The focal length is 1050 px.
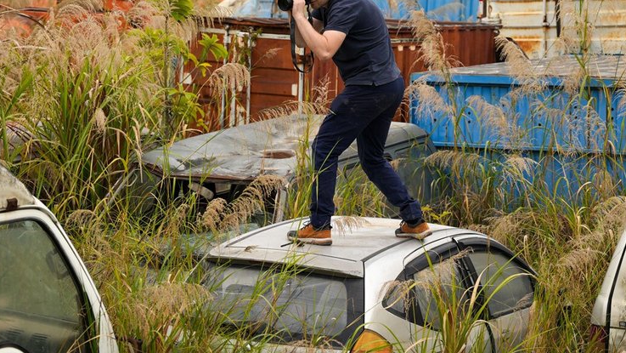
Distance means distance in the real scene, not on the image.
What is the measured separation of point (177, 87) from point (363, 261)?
12.1 ft

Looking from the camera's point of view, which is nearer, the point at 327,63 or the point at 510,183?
the point at 510,183

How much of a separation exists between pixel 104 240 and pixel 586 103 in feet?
14.1

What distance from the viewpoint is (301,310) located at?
493 centimetres

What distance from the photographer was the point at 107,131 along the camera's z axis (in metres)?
6.90

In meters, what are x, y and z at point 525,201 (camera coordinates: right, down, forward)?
(1.54, 0.18, 7.67)

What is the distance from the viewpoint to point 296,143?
25.0 ft

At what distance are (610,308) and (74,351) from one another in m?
2.78

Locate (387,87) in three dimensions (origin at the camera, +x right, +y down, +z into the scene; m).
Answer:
(0.45, -0.53, 6.30)

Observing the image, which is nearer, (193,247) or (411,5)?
(193,247)

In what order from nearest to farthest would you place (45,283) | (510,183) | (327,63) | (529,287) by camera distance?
(45,283) → (529,287) → (510,183) → (327,63)

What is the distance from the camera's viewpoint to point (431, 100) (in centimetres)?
729

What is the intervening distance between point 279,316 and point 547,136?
3793 mm

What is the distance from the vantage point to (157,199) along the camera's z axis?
637cm

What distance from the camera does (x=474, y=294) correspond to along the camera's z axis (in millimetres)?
4850

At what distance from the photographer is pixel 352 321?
4.82m

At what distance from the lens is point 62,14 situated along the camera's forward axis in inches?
322

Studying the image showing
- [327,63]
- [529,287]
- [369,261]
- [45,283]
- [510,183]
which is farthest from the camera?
[327,63]

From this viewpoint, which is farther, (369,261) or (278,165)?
(278,165)

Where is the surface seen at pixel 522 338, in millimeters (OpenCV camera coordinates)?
(1088, 839, 5515)

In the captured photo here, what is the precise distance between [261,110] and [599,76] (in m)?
4.10

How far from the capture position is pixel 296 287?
16.5 feet

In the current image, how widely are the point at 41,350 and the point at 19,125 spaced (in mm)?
2878
